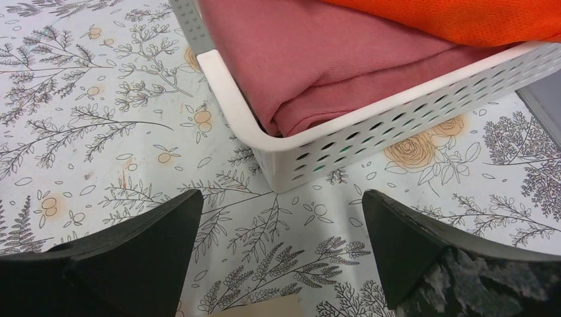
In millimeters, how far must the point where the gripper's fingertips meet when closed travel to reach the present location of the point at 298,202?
47

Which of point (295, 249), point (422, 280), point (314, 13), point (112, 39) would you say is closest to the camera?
point (422, 280)

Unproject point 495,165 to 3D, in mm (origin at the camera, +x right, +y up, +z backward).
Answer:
(156, -3, -208)

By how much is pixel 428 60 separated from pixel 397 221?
0.093 metres

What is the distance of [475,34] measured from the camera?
0.456ft

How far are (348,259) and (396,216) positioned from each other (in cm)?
8.2

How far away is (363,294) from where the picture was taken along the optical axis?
0.558 feet

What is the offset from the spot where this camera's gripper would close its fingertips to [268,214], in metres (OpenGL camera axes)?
(-0.009, -0.017, -0.040)

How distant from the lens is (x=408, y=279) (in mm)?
97

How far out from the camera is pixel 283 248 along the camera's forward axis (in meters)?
0.180

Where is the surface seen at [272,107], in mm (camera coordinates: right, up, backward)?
(-5, 25, -132)

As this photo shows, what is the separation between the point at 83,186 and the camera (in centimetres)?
19.4

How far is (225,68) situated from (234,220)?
0.098 meters

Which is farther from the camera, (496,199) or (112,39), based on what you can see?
(112,39)

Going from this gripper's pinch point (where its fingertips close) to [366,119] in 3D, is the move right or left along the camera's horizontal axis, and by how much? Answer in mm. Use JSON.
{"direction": "right", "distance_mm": 39}

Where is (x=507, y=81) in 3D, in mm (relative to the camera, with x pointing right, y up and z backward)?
(153, 55, -192)

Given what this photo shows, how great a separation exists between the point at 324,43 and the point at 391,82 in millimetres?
39

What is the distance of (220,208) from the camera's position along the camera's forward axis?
0.625ft

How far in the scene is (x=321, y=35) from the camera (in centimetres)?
14.5

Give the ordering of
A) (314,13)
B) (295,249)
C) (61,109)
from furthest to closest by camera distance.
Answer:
(61,109) > (295,249) > (314,13)

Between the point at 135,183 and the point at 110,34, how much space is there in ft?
0.507

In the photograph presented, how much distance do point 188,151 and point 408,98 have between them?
15.0 centimetres

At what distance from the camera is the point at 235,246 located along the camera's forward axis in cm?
18.0

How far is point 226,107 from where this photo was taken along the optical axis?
0.404ft

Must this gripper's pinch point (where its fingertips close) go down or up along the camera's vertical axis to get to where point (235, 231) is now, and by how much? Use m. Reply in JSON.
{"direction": "down", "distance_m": 0.027}

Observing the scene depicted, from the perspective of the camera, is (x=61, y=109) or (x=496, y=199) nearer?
(x=496, y=199)

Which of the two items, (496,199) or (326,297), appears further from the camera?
(496,199)
